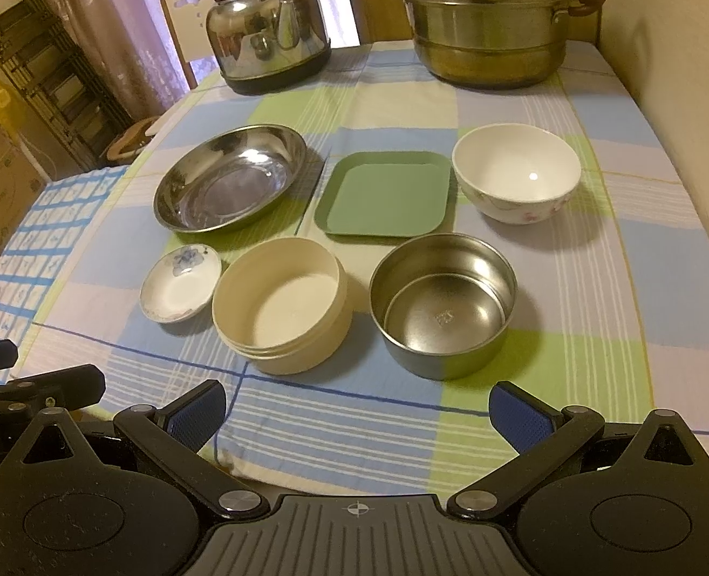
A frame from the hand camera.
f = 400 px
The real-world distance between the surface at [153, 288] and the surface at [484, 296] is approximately 13.7 in.
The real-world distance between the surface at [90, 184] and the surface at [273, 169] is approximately 44.8 in.
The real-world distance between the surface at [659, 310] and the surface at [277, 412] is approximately 13.5 in.
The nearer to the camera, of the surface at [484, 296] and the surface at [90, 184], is the surface at [484, 296].
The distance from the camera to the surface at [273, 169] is 19.7 in.
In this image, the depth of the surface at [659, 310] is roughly 11.1 in.
